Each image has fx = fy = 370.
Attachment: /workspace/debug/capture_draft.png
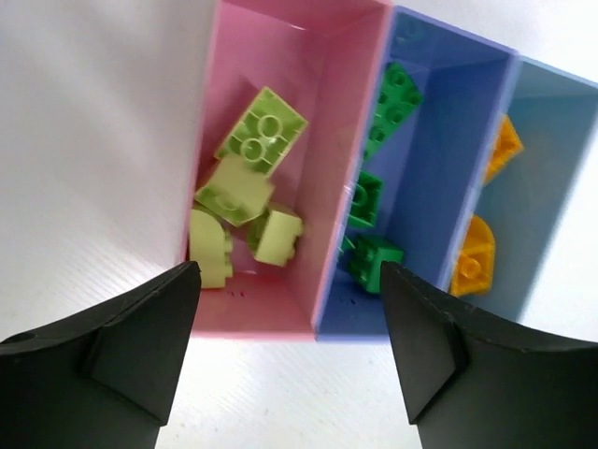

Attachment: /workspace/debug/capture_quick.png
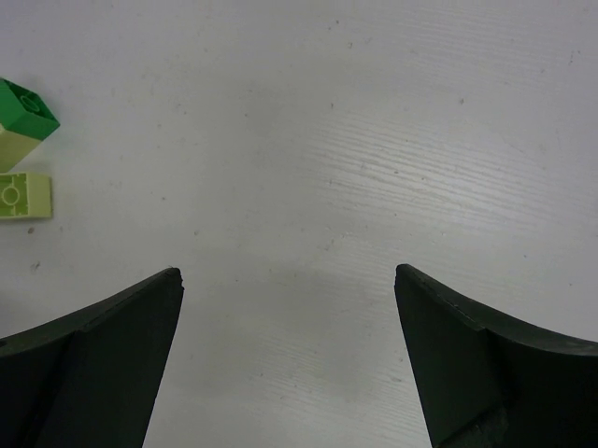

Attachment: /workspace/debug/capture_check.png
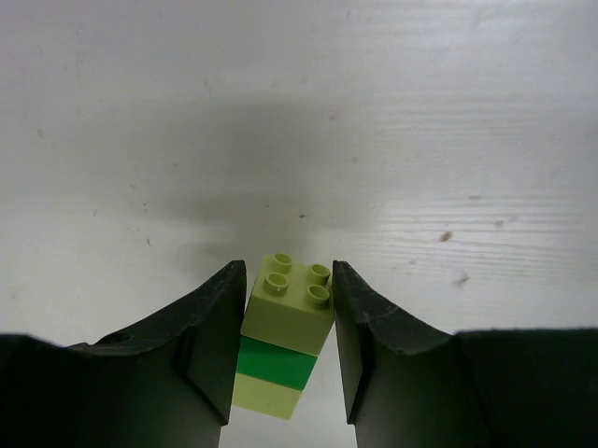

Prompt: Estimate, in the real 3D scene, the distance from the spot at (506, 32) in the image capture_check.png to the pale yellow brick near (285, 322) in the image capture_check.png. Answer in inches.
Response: 5.5 inches

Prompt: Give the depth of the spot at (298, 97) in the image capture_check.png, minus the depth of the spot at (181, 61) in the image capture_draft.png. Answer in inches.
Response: -1.7 inches

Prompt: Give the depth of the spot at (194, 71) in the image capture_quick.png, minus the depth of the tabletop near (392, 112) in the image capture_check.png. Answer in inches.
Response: 4.2 inches

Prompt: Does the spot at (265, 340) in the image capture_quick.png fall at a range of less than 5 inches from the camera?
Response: no

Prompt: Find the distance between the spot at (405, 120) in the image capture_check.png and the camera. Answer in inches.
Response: 6.2 inches

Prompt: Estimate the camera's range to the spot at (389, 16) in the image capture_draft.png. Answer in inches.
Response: 6.3 inches

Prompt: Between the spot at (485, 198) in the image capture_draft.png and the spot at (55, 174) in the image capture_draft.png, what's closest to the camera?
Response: the spot at (55, 174) in the image capture_draft.png

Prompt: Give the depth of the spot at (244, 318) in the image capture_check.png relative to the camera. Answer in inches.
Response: 5.3 inches

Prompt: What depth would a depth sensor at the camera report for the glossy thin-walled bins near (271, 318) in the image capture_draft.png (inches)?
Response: 7.8 inches

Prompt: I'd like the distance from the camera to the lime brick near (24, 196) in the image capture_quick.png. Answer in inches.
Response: 10.0 inches

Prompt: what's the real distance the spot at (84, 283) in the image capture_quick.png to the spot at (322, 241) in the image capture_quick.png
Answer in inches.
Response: 7.0 inches

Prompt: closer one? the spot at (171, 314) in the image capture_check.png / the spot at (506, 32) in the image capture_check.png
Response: the spot at (171, 314) in the image capture_check.png

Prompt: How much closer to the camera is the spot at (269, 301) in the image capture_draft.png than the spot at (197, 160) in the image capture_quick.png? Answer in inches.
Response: 1.9 inches

